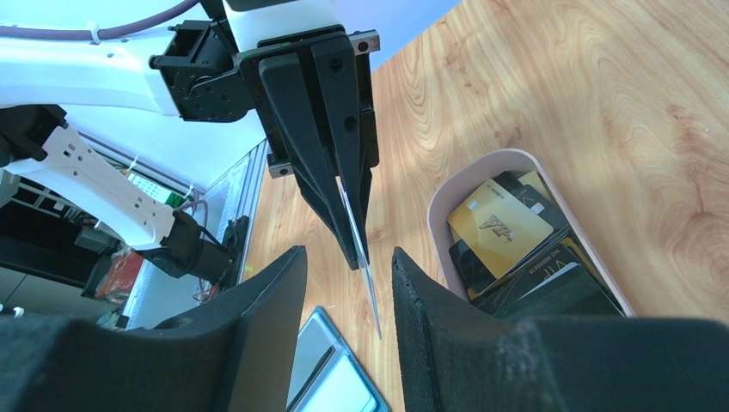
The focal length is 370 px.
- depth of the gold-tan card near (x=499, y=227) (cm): 29.3
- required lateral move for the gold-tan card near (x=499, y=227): right
